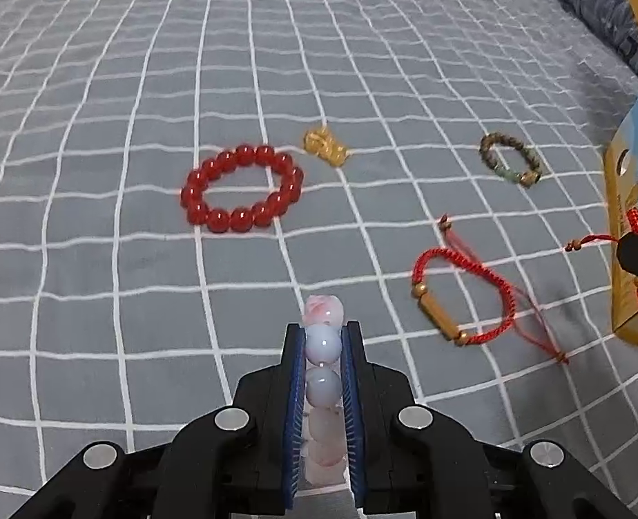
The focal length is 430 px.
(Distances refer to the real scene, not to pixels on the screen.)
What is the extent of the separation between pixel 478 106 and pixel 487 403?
286 millimetres

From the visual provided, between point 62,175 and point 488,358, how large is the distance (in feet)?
0.950

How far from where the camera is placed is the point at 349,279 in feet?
0.779

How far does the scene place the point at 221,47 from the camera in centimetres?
36.3

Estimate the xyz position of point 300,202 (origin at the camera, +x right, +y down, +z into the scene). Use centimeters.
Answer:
(-1.2, -3.6, 26.5)

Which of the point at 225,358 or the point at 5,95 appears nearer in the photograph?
the point at 225,358

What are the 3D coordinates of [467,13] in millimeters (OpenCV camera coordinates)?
(229, -376, 546)

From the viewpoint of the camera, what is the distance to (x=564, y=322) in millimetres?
244

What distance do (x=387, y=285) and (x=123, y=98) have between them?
24.9 centimetres

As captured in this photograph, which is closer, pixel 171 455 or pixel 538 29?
pixel 171 455

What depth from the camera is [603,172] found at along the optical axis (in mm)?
352

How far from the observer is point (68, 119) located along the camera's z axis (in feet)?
0.898

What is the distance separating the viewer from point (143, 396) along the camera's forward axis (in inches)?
7.15

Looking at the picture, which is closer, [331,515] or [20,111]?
[331,515]

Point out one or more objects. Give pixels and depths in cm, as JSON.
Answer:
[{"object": "bed", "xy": [47, 199], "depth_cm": 23.1}]

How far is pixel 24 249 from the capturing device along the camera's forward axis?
210mm

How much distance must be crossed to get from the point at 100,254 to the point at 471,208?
24.1 cm

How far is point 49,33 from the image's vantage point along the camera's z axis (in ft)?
1.169
